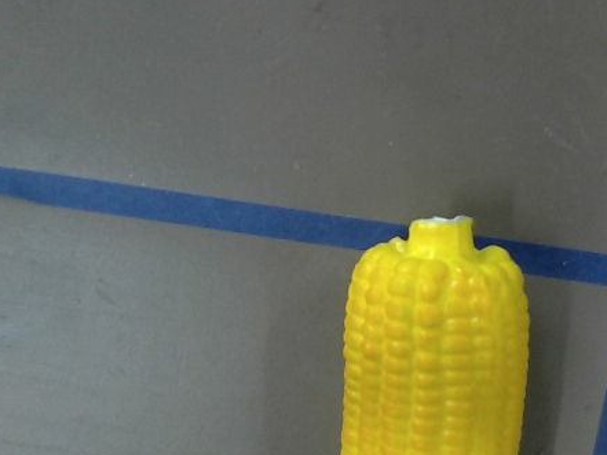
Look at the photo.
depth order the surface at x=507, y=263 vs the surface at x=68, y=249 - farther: the surface at x=68, y=249
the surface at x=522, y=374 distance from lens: 16.8 cm
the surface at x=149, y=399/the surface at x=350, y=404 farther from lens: the surface at x=149, y=399
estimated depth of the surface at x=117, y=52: 20.1 cm
